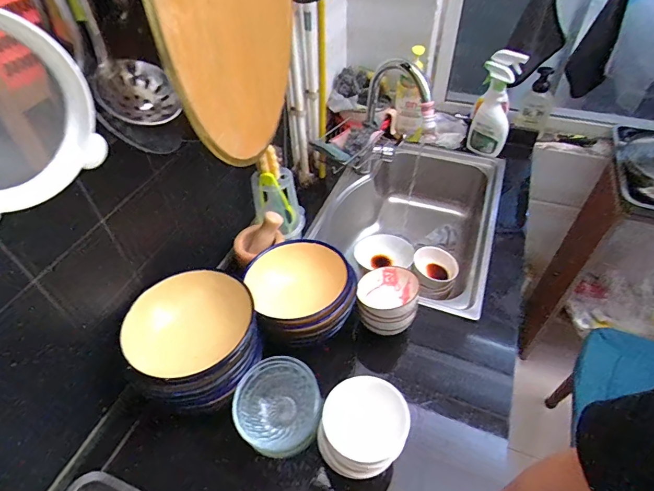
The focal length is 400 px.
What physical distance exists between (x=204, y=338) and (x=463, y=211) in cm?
89.9

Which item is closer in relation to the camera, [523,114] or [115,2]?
[115,2]

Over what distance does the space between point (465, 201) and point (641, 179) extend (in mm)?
425

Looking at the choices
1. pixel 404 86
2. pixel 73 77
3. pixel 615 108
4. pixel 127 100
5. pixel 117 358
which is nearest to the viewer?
pixel 73 77

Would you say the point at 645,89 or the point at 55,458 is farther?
the point at 645,89

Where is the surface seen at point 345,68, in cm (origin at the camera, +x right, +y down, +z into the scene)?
(5.6, -53.2, 118.8)

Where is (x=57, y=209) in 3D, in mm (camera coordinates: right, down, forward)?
(-321, -43, 472)

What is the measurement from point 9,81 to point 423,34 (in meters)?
1.059

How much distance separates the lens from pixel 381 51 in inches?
50.80

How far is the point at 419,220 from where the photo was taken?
1290mm

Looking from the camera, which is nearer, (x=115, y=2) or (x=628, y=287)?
(x=115, y=2)

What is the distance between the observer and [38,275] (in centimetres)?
46.3

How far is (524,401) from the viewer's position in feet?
4.826

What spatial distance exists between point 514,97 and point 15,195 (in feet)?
4.037

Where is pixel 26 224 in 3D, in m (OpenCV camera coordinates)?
(-0.336, -0.023, 0.443)

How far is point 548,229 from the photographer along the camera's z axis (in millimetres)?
1387

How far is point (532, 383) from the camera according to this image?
1453 mm

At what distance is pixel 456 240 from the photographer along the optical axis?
1.190 metres

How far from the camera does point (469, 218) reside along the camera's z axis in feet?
3.948

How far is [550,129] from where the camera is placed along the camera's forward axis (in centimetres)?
122.6

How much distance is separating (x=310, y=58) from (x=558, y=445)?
5.107 ft

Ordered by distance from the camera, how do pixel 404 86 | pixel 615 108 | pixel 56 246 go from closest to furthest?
pixel 56 246, pixel 404 86, pixel 615 108

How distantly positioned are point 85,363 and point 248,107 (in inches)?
15.64
